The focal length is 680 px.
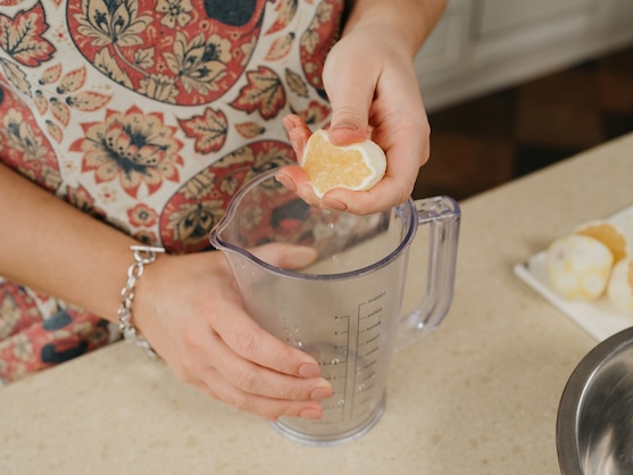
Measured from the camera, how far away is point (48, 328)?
78 cm

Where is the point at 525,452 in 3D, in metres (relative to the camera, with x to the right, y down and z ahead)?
(0.19, 0.19, 0.61)

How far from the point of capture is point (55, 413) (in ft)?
2.15

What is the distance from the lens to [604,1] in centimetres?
258

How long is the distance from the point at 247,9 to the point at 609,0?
2.32 meters

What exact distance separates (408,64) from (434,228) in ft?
0.61

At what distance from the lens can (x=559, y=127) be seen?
7.78 feet

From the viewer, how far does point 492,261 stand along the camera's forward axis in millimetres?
788

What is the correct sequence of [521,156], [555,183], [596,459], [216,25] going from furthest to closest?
1. [521,156]
2. [555,183]
3. [216,25]
4. [596,459]

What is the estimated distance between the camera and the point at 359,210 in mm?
526

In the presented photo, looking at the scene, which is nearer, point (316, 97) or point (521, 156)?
point (316, 97)

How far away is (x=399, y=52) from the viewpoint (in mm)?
682

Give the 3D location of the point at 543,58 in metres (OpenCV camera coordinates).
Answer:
(0.87, -0.69, 2.63)

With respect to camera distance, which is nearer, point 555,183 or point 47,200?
point 47,200

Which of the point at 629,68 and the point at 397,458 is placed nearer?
the point at 397,458

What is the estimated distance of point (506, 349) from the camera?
27.5 inches

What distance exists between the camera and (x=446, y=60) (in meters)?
2.39

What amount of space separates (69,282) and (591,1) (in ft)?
8.04

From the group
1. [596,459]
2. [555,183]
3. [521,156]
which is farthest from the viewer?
[521,156]

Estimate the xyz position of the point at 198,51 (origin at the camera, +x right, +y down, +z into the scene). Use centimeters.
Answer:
(-12, -19, 70)

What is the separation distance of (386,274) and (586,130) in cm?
205

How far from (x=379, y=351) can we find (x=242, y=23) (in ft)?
1.20

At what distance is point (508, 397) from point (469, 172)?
164 centimetres
